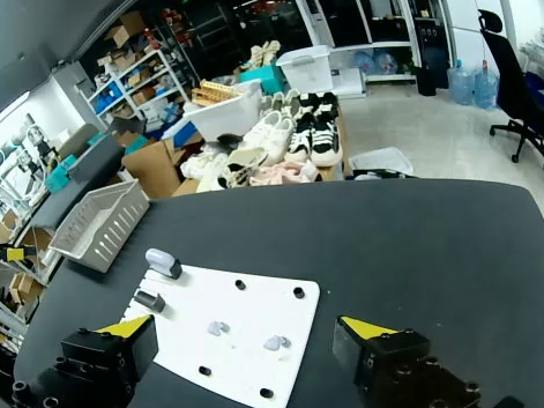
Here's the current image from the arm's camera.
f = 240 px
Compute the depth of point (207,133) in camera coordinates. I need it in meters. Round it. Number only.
1.32

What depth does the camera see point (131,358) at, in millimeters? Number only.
61

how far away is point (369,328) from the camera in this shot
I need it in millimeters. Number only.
85

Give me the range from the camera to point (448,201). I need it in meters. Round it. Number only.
0.30

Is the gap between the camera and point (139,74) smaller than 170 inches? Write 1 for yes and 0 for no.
1

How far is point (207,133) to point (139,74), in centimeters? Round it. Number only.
283

